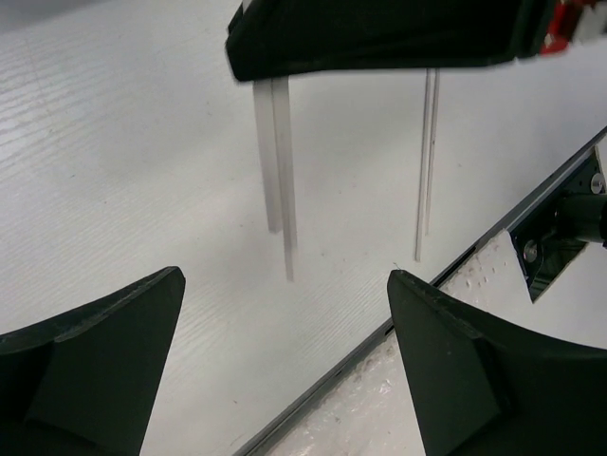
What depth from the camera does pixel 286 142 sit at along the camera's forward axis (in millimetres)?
302

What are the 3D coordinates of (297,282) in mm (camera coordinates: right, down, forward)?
(-2, 44, 336)

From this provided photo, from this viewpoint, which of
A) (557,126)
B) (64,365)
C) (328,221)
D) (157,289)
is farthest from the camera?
(557,126)

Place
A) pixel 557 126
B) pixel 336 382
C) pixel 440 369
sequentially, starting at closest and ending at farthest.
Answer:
pixel 440 369 → pixel 336 382 → pixel 557 126

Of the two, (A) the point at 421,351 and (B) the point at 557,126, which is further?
(B) the point at 557,126

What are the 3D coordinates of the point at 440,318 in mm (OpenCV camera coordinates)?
(37, 22, 98)

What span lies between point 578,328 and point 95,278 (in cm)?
64.9

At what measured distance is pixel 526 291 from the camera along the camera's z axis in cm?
48.7

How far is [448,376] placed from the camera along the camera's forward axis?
9.4cm

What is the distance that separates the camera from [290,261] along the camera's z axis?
0.33m

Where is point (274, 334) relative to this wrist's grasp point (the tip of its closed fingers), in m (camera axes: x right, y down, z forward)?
(-0.017, 0.073, 0.183)

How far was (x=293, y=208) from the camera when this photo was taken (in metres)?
0.33

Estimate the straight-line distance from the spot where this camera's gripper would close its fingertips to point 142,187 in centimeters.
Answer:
17.1

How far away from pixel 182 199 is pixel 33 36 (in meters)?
0.14

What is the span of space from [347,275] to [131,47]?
0.845 ft

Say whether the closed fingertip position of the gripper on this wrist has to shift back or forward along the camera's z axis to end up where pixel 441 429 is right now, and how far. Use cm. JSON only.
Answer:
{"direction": "back", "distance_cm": 5.2}

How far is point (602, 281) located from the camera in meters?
0.57

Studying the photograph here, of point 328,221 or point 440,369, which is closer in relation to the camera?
point 440,369

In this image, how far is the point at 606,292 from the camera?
0.58 metres

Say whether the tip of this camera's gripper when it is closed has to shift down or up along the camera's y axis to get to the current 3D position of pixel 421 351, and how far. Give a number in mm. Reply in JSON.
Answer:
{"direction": "down", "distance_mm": 19}

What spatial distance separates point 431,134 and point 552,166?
0.22 meters

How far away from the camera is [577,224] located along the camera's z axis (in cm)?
46.1

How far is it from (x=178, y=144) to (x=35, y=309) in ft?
0.49

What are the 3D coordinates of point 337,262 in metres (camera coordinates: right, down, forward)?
(0.036, 0.027, 0.352)

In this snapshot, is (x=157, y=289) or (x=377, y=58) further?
(x=157, y=289)

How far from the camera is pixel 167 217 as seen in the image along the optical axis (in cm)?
28.0

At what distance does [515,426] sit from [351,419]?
1.155 ft
